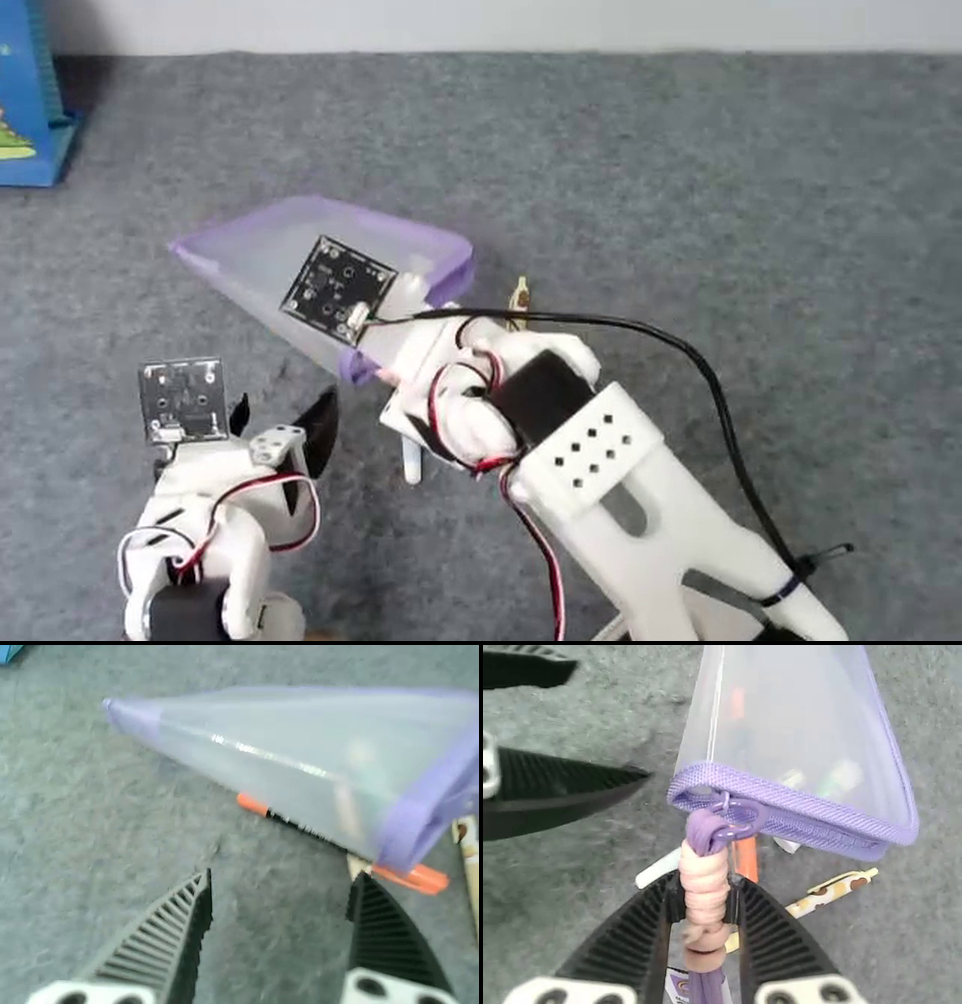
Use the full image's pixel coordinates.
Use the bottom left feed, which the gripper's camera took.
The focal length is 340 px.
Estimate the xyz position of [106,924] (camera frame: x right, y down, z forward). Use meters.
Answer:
(-0.079, 0.059, 0.202)

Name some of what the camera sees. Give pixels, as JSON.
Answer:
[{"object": "orange pen", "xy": [253, 804]}]

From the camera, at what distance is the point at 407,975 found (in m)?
0.08

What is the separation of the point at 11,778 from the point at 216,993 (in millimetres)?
214

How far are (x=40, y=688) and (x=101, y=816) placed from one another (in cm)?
15.7

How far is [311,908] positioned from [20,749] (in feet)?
0.83

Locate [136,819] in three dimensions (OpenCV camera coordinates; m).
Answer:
(-0.072, -0.004, 0.240)

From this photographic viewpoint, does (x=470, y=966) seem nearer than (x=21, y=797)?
Yes

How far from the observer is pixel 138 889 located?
0.702 ft

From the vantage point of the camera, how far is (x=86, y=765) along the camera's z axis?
0.26 m

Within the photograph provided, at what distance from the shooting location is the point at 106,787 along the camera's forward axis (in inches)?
9.95

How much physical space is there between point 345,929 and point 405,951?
12.8cm

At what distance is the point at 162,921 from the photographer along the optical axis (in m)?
0.10

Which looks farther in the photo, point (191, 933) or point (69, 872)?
point (69, 872)

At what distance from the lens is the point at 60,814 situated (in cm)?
24.0

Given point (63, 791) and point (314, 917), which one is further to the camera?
point (63, 791)

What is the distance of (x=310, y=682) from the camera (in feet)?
1.07

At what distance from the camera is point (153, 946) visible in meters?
0.09
